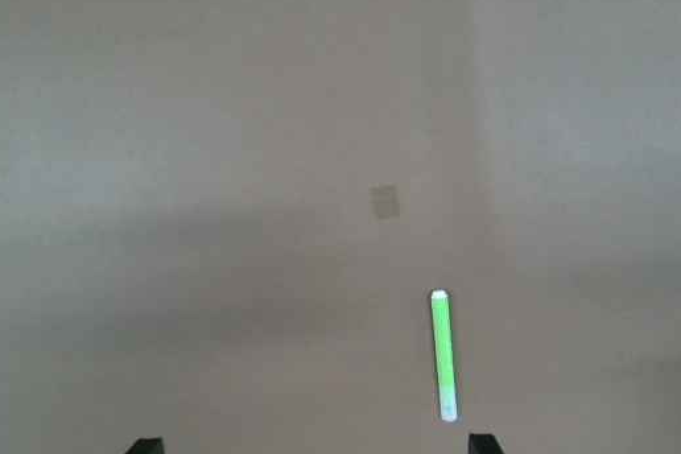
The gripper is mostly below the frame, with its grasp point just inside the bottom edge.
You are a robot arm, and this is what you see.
Prompt: Give me the depth of the green pen at (442,354).
Response: 49.9 centimeters

Prompt: How much left-right adjustment before the fingers are lined up with the green pen at (442,354)?
Response: right by 9.9 centimeters

